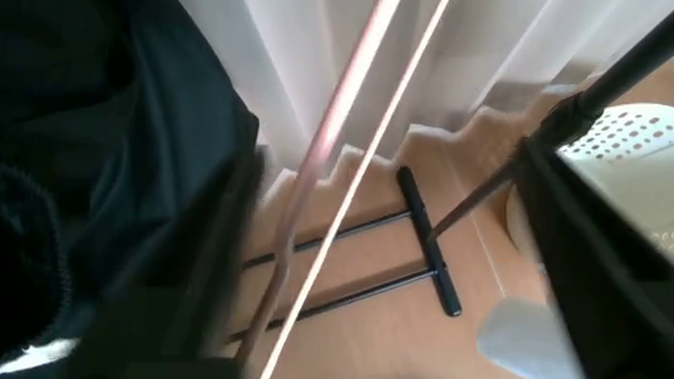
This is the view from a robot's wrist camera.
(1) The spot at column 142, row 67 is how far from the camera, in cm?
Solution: That's 33.1 centimetres.
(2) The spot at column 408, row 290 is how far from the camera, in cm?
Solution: That's 114.2 centimetres.
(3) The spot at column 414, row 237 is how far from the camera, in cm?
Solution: That's 118.2 centimetres.
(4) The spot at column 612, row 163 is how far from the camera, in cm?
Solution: That's 111.1 centimetres.
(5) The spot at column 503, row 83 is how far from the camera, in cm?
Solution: That's 108.3 centimetres.
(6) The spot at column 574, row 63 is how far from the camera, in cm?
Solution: That's 104.8 centimetres.
